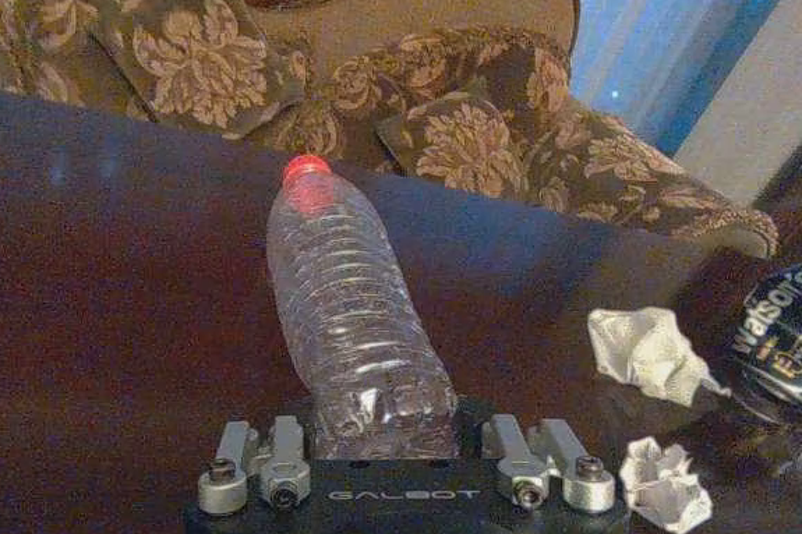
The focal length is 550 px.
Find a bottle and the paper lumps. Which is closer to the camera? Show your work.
Bottle: at (350, 321), depth ≈ 20.7 cm
Paper lumps: at (646, 353), depth ≈ 34.2 cm
Comparison: 20.7 < 34.2
Answer: bottle
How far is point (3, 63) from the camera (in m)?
1.136
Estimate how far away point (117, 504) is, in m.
0.185
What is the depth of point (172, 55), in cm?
119.0
